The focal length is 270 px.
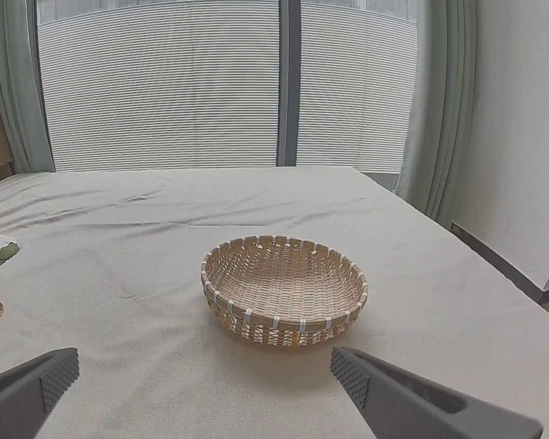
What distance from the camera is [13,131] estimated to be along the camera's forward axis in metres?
0.991

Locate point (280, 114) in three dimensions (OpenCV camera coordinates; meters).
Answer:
(0.045, -0.560, 1.430)

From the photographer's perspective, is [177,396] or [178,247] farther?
[178,247]

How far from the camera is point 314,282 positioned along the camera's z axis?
1.788 feet

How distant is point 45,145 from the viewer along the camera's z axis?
111.0cm

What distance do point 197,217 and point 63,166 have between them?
114.9 cm

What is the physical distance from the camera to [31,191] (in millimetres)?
879

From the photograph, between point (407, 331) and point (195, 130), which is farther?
point (195, 130)

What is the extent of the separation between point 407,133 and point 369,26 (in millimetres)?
609

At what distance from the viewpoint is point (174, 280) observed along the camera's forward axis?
517 millimetres

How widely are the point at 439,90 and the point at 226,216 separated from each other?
1.368 meters

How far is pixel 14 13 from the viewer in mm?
731

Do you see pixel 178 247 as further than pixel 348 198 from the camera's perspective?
No

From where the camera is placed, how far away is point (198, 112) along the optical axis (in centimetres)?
136.6

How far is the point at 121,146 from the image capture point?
1.323 meters

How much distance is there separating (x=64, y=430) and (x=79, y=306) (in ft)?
0.805

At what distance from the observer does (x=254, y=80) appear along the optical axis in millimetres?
1373

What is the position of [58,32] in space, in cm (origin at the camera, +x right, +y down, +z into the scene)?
(-112.0, -106.5, 99.0)

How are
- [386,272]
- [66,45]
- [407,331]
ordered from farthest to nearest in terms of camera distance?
[66,45], [386,272], [407,331]

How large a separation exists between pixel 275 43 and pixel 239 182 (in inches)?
32.76

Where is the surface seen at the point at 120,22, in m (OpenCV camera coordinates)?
(-0.752, -1.061, 1.073)

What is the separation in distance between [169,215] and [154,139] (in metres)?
0.790

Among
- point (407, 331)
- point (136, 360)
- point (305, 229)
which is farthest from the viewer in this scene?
point (305, 229)
